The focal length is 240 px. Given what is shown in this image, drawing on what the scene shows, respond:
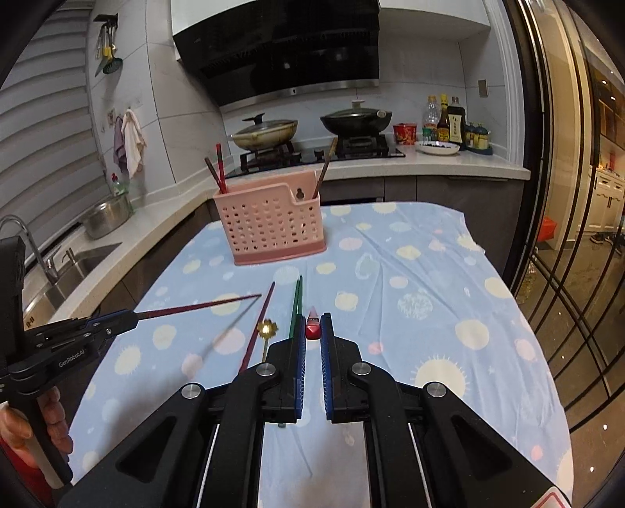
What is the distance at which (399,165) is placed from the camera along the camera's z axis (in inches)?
28.73

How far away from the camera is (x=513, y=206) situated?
73.5 centimetres

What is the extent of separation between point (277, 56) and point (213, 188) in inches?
28.75

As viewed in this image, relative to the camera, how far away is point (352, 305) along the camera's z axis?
33.6 cm

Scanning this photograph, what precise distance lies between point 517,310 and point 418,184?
61.7 cm

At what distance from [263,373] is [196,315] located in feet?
1.123

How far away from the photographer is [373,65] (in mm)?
859

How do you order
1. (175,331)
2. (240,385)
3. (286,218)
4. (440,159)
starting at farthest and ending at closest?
(440,159), (286,218), (175,331), (240,385)

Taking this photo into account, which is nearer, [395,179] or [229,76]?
[395,179]

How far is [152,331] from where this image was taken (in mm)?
333

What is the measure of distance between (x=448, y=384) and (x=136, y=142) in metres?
1.205

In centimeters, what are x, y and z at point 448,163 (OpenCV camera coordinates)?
(47.1, -34.9, 70.4)

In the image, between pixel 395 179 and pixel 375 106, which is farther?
pixel 375 106

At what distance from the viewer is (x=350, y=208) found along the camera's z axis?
58.9cm

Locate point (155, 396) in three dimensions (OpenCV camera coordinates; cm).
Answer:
(-21.1, 17.6, 23.4)

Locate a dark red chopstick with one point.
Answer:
(203, 307)

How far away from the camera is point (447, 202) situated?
2.575 ft

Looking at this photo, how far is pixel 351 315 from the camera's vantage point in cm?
32.1
